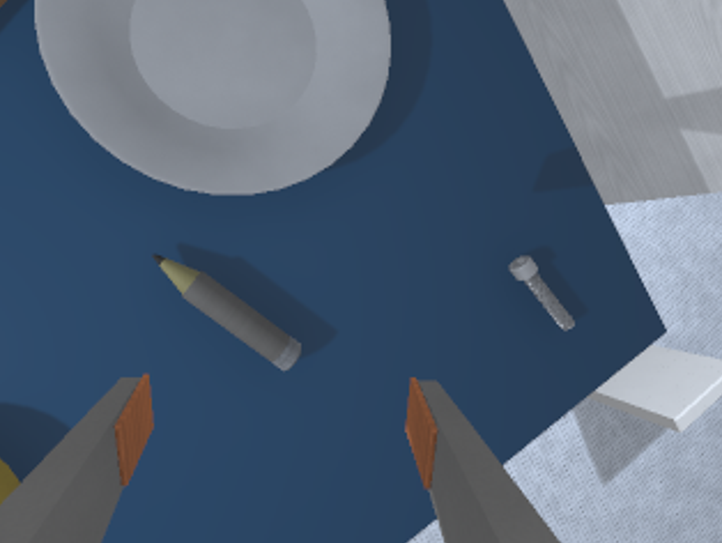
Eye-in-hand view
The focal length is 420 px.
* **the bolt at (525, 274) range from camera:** 0.301 meters
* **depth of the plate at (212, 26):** 0.223 meters
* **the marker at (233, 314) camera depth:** 0.225 meters
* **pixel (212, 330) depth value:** 0.238 meters
